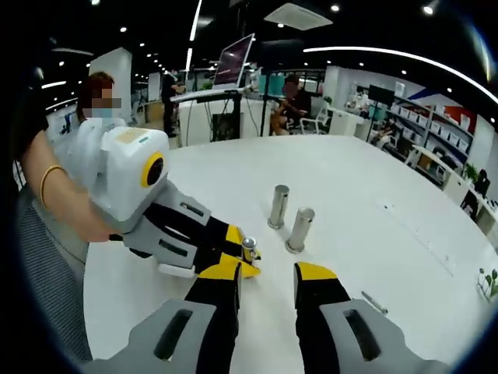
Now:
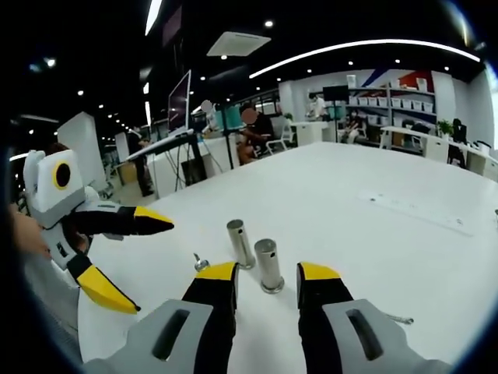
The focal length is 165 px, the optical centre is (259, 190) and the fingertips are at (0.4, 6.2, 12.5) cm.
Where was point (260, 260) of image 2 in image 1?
[297, 223]
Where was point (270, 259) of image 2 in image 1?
[307, 223]
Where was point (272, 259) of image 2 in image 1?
[308, 224]
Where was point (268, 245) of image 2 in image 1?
[310, 212]
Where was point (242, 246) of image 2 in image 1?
[280, 207]
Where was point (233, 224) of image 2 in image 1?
[280, 188]
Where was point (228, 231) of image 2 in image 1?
[274, 194]
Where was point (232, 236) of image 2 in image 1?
[275, 198]
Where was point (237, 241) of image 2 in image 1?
[278, 202]
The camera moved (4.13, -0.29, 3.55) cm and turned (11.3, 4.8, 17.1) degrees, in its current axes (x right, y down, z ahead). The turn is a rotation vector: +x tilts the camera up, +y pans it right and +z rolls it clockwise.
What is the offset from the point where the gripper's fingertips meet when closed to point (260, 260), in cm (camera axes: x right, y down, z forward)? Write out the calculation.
In image 1: (297, 223)
Lens distortion: small
Corrected for the turn = (297, 223) rotated by (-11.3, -4.8, -17.1) degrees = (298, 246)
Disparity in x = 298 - 260 = 38 px
Pixels from centre = 298 - 259 = 39 px
Depth = (focal length * move right - pixels from centre * move ahead) / disparity = (165 * 4.13 - 39 * 3.55) / 38 = (681.45 - 138.45) / 38 = 543 / 38 = 14.3 cm
Right of the camera ≈ 0.0 cm
Down from the camera ≈ 6.5 cm
From the fingertips = (right, down, depth) - fingertips = (0.0, 6.5, 14.3) - (0.4, 6.2, 12.5) = (-0.4, 0.3, 1.8) cm
Would the fingertips close on that exact spot? no
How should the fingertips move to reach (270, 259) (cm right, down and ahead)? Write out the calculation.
In image 1: (307, 223)
Lens distortion: small
Corrected for the turn = (307, 223) rotated by (-11.3, -4.8, -17.1) degrees = (307, 243)
Disparity in x = 307 - 270 = 37 px
Pixels from centre = 307 - 259 = 48 px
Depth = (focal length * move right - pixels from centre * move ahead) / disparity = (165 * 4.13 - 48 * 3.55) / 37 = (681.45 - 170.4) / 37 = 511.05 / 37 = 13.8 cm
Right of the camera ≈ 1.0 cm
Down from the camera ≈ 6.1 cm
From the fingertips = (right, down, depth) - fingertips = (1.0, 6.1, 13.8) - (0.4, 6.2, 12.5) = (0.6, -0.1, 1.3) cm
Would the fingertips close on that exact spot? maybe
